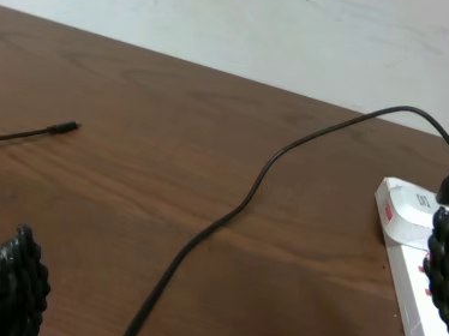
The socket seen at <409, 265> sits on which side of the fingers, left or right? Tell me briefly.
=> Going by the photo, right.
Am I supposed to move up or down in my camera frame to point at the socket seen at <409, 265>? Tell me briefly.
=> In the picture, down.
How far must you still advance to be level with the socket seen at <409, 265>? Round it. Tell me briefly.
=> Estimated 0.16 m.
